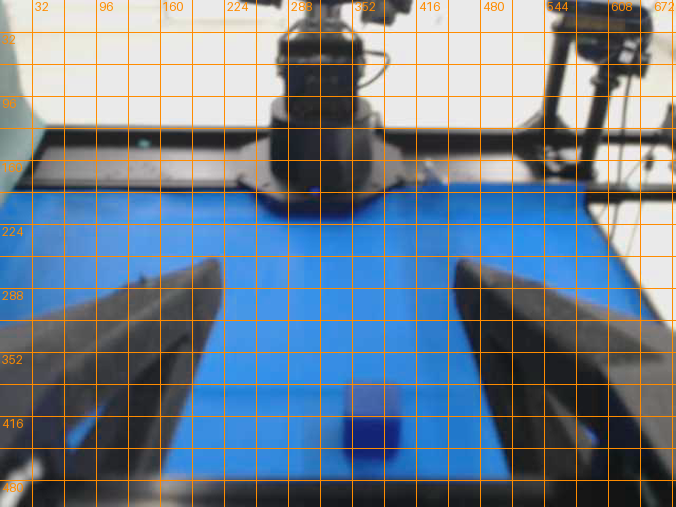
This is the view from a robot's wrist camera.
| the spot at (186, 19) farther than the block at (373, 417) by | 371.1 cm |
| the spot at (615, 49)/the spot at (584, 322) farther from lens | the spot at (615, 49) |
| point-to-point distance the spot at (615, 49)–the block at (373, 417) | 37.1 cm |
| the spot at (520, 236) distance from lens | 73.6 cm |
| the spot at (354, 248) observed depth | 71.1 cm |
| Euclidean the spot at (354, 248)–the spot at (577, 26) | 30.0 cm |
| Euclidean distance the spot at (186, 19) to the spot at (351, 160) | 375.6 cm |
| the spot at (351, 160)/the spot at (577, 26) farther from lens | the spot at (351, 160) |
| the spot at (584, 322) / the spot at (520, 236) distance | 65.0 cm |
